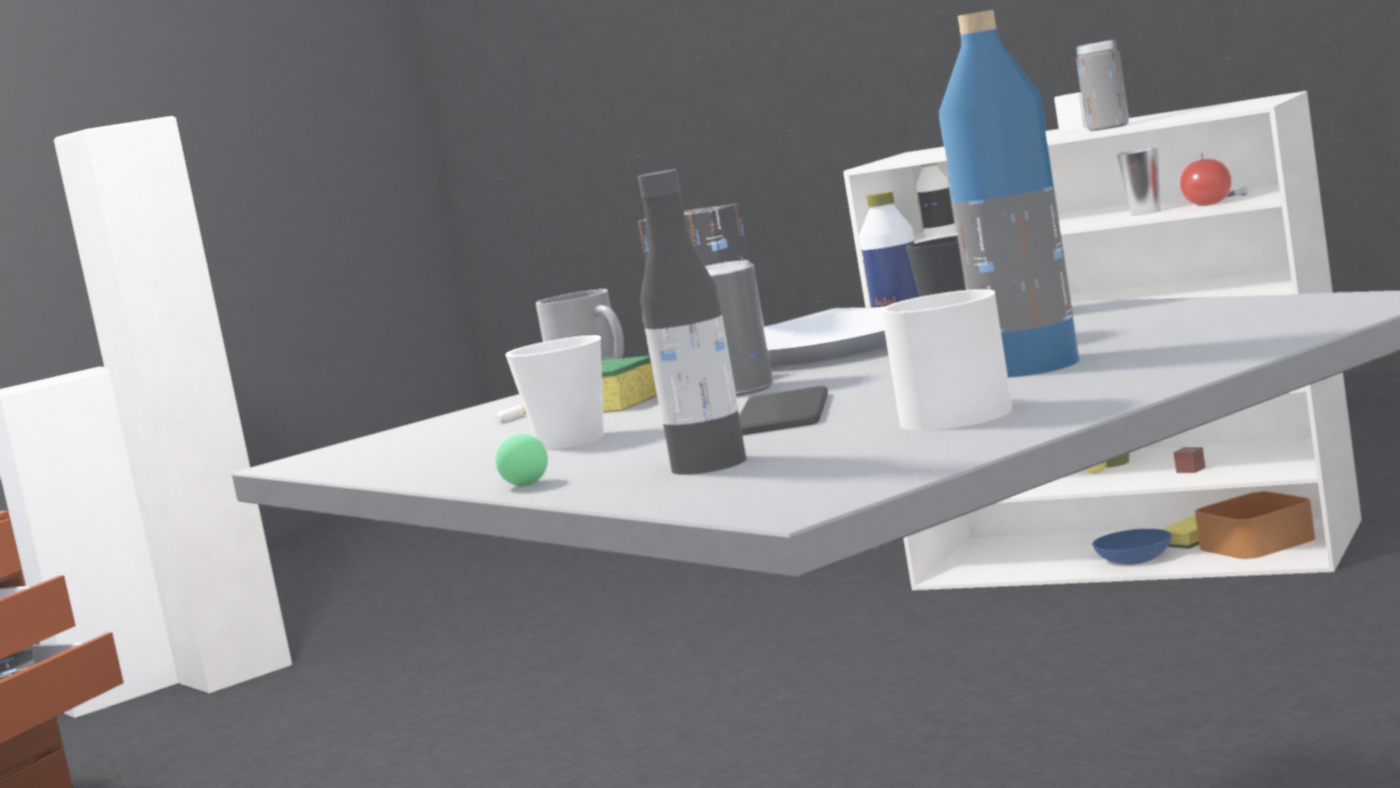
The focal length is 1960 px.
How far away does the spot at pixel <359, 258> sit from the point where this was shot?

The depth is 543 centimetres.

Which is closer to the camera if you compare the plate at pixel <823, 333> and the mug at pixel <947, 360>?

The mug, it seems.

Give me the range from the camera to the bottle at pixel <1007, 201>.

Somewhere near 166 centimetres.

Tell me the distance from the camera to the phone at pixel <783, 410>.

The phone at pixel <783, 410> sits about 168 centimetres away.

Q: distance between the plate at pixel <823, 333> and the spot at pixel <1107, 475>?

Just about 147 centimetres.

What is the depth separation between the spot at pixel <1021, 99> and the spot at pixel <930, 22>, the farther of the two?

Looks like 342 centimetres.

Please compute the straight-line distance between the mug at pixel <947, 360> and the phone at pixel <783, 410>.

Around 22 centimetres, point to point.

